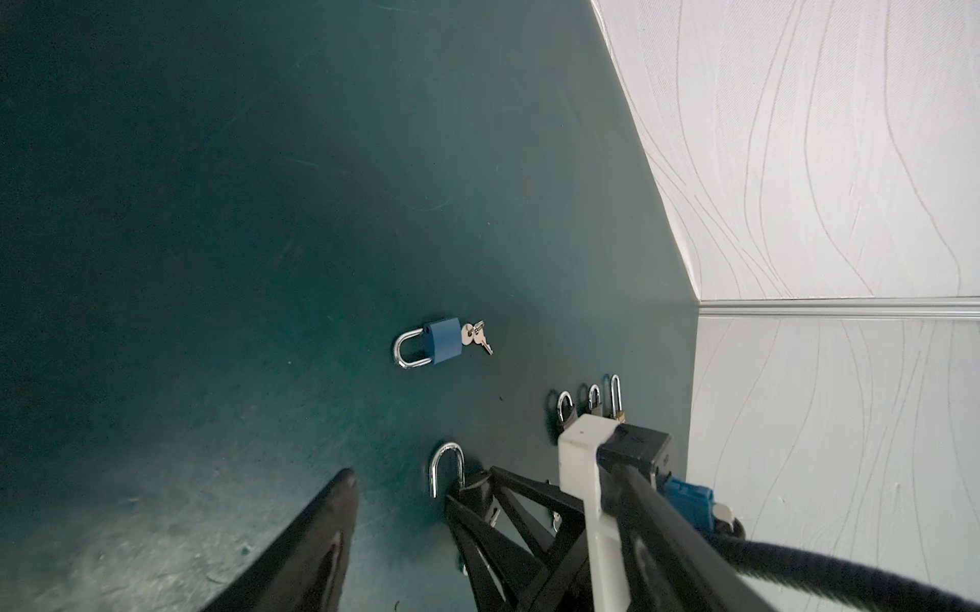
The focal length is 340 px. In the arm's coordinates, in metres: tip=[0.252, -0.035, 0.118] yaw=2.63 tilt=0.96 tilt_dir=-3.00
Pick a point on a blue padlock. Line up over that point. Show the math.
Blue padlock: at (440, 334)
Where the gripper would land: (307, 414)
Offset right in the image ≈ 0.075 m
Offset up in the image ≈ 0.033 m
Image right, in the arm's axes = (cos(yaw), sin(yaw)) = (cos(2.63), sin(2.63)) = (-0.872, 0.490)
Image up, in the arm's axes = (-sin(yaw), cos(yaw)) = (-0.490, -0.872)
Move = offset right * image right + offset up * image up = 0.075 * (-0.872, 0.490) + 0.033 * (-0.490, -0.872) = (-0.082, 0.008) m
New position = tip + move = (0.252, -0.035) + (-0.082, 0.008) = (0.170, -0.027) m
Length of the move = sqrt((-0.082)^2 + 0.008^2) = 0.082 m
Already lined up (within 0.02 m)? 0.082 >= 0.02, so no
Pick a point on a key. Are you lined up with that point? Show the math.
Key: at (478, 328)
Where the gripper would land: (307, 414)
Offset right in the image ≈ 0.119 m
Offset up in the image ≈ 0.036 m
Image right, in the arm's axes = (cos(yaw), sin(yaw)) = (cos(2.63), sin(2.63)) = (-0.872, 0.490)
Image up, in the arm's axes = (-sin(yaw), cos(yaw)) = (-0.490, -0.872)
Move = offset right * image right + offset up * image up = 0.119 * (-0.872, 0.490) + 0.036 * (-0.490, -0.872) = (-0.121, 0.027) m
New position = tip + move = (0.252, -0.035) + (-0.121, 0.027) = (0.131, -0.008) m
Length of the move = sqrt((-0.121)^2 + 0.027^2) = 0.124 m
Lined up (within 0.02 m)? 0.124 >= 0.02, so no
